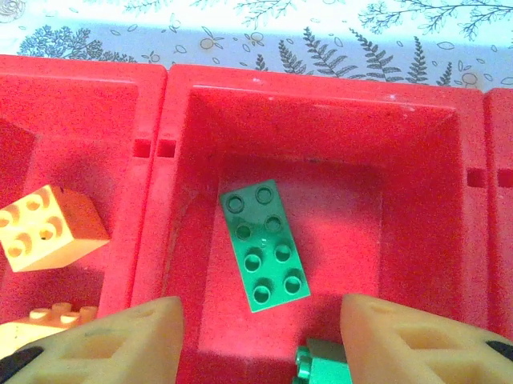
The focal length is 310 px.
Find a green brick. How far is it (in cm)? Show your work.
Pixel: (262, 242)
Edges: (245, 187), (281, 303)
Size in pixels = sqrt((281 - 245)^2 + (303 - 187)^2) = 121 px
Physical size: about 6.0 cm
Distance = focal length * physical size / size in pixels = 310 * 6.0 / 121 = 15.4 cm
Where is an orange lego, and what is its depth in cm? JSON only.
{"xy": [52, 227], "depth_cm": 14.7}
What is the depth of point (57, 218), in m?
0.150
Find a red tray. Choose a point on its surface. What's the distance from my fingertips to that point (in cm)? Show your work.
Where the fingertips would meet: pixel (262, 310), depth: about 9.3 cm
Red tray: pixel (377, 164), depth: about 18.2 cm
Forward = object depth - fingertip depth = 18.2 - 9.3 = 8.9 cm
Right of the fingertips: about 6.8 cm
Down from the fingertips: about -5.2 cm
Straight-line distance = sqrt(forward^2 + right^2 + down^2) = sqrt(8.9^2 + 6.8^2 + (-5.2)^2) = 12.3 cm
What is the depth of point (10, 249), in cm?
14.7
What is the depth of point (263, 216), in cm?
15.9
